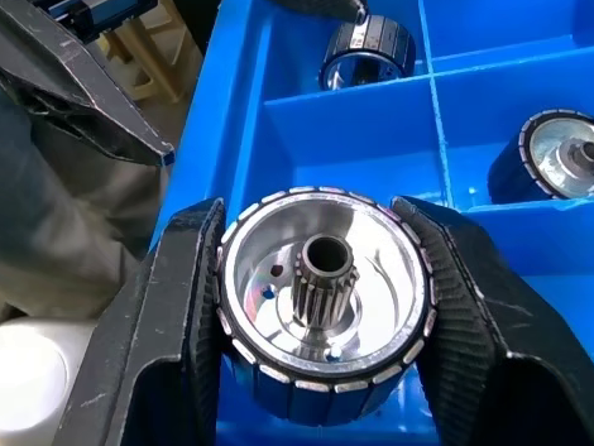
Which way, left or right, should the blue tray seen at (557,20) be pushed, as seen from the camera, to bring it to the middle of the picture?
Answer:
left
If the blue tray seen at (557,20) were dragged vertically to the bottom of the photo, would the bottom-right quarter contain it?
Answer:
yes
